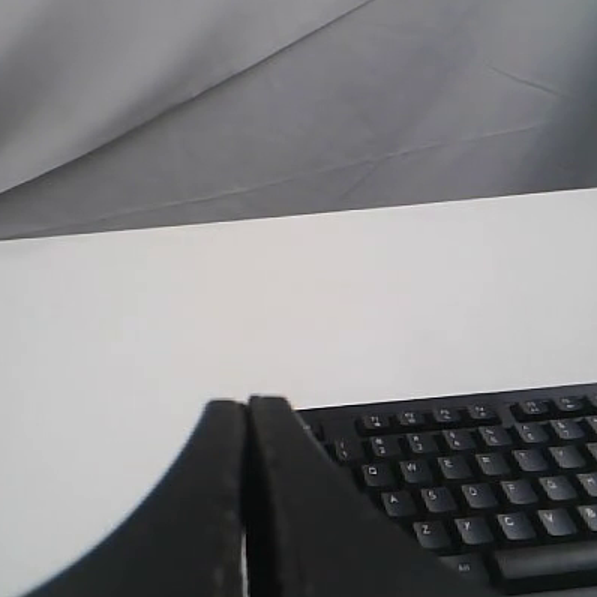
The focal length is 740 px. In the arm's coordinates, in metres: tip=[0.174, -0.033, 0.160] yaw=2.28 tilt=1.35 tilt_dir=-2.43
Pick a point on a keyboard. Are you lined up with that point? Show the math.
Keyboard: at (513, 483)
Spot straight below the gripper: below the picture
Offset right in the picture ≈ 0.121 m
Offset up in the picture ≈ 0.155 m
Picture right, in the arm's axes = (cos(yaw), sin(yaw)) = (cos(2.28), sin(2.28)) = (-0.651, 0.759)
Picture up, in the arm's axes = (-sin(yaw), cos(yaw)) = (-0.759, -0.651)
Move = offset right · picture right + offset up · picture up = 0.121 · (-0.651, 0.759) + 0.155 · (-0.759, -0.651) = (-0.196, -0.009) m
Goal = tip + move = (0.174, -0.033) + (-0.196, -0.009) = (-0.022, -0.042) m
Length of the move = √((-0.196)² + (-0.009)²) = 0.196 m
Lined up (within 0.02 m)? 0.196 ≥ 0.02, so no
